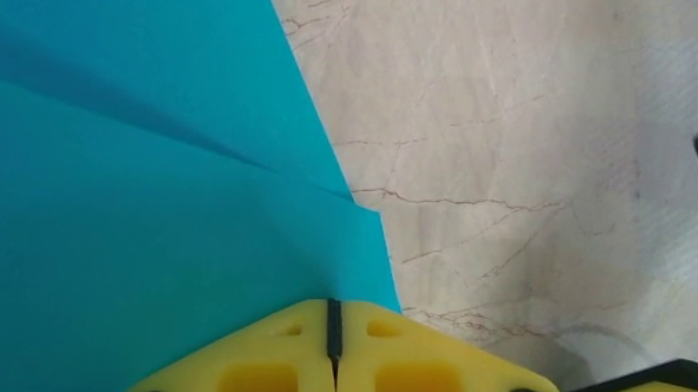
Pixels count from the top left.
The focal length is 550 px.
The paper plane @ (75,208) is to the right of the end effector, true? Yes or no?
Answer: no
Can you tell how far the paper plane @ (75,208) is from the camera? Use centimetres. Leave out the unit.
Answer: 6.4
